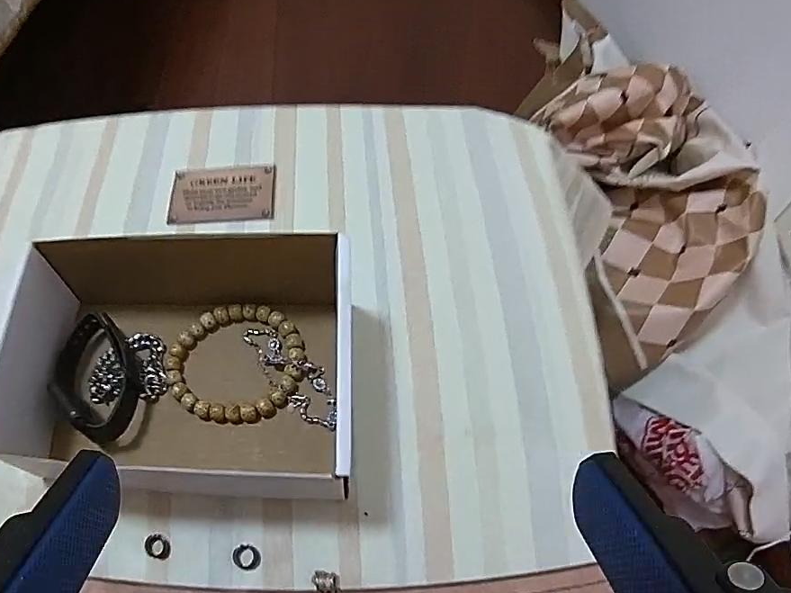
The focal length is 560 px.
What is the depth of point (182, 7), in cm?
127.0
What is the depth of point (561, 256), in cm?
35.0
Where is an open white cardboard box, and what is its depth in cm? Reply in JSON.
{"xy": [346, 317], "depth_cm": 25.0}
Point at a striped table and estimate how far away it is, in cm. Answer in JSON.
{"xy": [456, 263], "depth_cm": 34.8}
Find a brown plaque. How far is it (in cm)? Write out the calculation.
Location: (223, 197)
Edges: (170, 198), (274, 191)
Span in the image = sqrt((274 - 170)^2 + (198 - 191)^2) = 104 px
True span ≈ 7.5 cm
Depth = focal length * true span / span in the image = 560 * 7.5 / 104 = 40.4 cm
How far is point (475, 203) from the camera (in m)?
0.371
